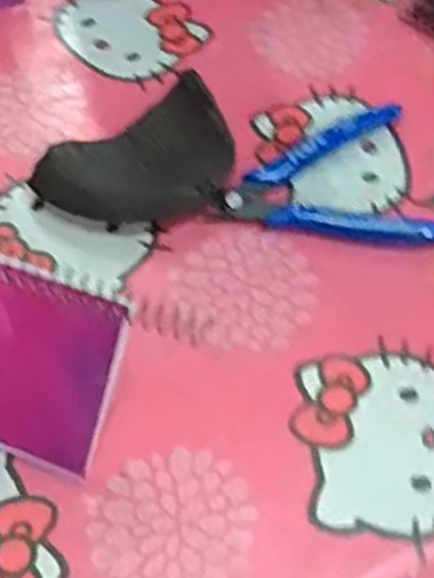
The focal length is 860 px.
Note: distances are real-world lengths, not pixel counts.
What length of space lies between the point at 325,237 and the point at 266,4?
0.553 feet

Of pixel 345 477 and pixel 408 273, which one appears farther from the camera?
pixel 408 273

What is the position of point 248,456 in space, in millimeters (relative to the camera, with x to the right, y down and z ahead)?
(13, 70, 372)

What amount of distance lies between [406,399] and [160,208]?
14.5cm

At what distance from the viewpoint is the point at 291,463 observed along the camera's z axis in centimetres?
37.1

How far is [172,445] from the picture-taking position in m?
0.373

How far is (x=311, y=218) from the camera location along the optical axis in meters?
0.427

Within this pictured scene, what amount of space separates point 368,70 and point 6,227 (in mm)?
223

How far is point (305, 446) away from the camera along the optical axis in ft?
1.231

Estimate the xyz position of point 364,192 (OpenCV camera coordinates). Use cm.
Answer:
(7.4, -4.9, 44.2)

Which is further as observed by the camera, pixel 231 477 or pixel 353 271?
pixel 353 271

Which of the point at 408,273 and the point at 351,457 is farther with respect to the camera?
the point at 408,273

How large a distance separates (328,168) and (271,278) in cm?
7.3

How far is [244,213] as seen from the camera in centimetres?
42.7

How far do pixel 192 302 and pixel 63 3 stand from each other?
0.715ft

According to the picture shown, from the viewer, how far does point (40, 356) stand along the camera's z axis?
34.5 cm

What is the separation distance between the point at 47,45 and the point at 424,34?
0.219m

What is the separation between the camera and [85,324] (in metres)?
0.333

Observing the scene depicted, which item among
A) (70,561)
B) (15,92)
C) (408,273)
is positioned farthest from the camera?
(15,92)

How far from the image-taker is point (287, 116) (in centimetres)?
46.6

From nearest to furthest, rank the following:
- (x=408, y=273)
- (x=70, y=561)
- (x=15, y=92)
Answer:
(x=70, y=561) → (x=408, y=273) → (x=15, y=92)

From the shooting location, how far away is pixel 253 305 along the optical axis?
40.8 cm

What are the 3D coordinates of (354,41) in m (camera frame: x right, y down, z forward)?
(0.080, -0.144, 0.502)
